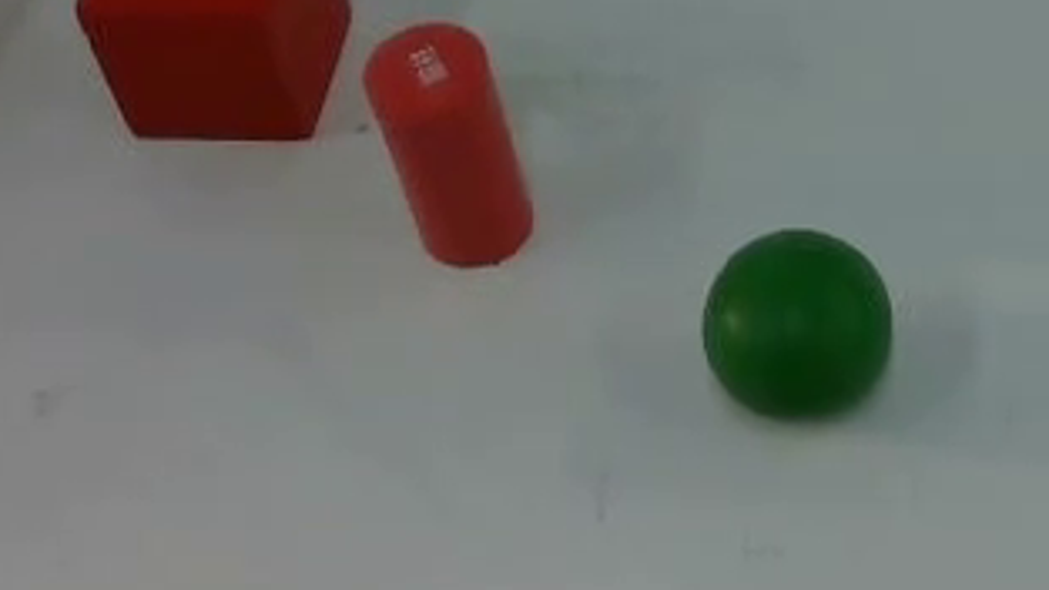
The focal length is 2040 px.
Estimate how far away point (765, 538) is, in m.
0.455
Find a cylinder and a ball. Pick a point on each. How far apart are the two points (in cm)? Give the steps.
Cylinder: at (450, 145), depth ≈ 47.8 cm
Ball: at (795, 326), depth ≈ 45.3 cm
Difference across the image ≈ 9.1 cm
Depth difference = 47.8 - 45.3 = 2.5 cm
Total distance = √(difference across the image² + depth difference²) = √(9.1² + 2.5²) = 9.4 cm
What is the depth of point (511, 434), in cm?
47.8
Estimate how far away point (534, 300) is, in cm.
50.4
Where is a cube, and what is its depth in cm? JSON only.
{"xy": [216, 5], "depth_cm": 50.5}
